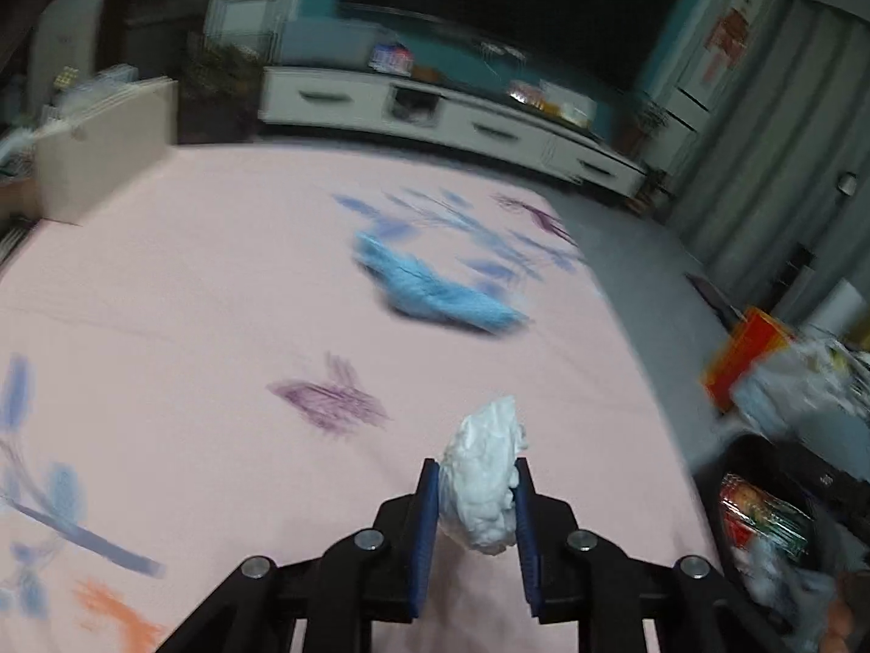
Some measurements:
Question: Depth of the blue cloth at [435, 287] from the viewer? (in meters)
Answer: 0.253 m

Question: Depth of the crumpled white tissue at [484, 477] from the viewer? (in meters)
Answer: 0.109 m

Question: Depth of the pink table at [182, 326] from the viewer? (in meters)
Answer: 0.190 m

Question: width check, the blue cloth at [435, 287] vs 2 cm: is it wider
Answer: Yes

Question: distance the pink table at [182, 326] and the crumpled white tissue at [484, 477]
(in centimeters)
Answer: 22.0 cm

